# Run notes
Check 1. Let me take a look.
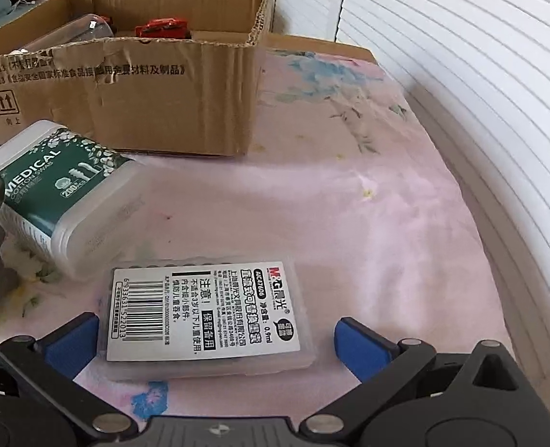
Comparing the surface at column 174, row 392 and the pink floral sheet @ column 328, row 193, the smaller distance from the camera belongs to the surface at column 174, row 392.
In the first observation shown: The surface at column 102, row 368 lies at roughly 123mm from the camera.
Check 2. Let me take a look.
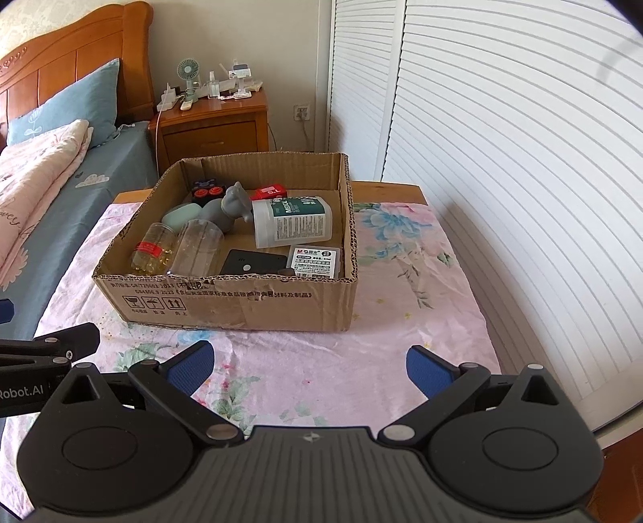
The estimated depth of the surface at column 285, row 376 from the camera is 258mm.
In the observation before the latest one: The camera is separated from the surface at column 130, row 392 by 123mm.
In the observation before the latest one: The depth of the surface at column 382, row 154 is 248mm.
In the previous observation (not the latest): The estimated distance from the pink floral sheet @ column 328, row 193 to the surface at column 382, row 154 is 64mm.
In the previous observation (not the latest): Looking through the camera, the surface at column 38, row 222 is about 128mm away.
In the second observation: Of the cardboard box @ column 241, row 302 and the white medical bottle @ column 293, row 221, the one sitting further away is the white medical bottle.
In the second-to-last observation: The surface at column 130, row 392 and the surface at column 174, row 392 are 18mm apart.
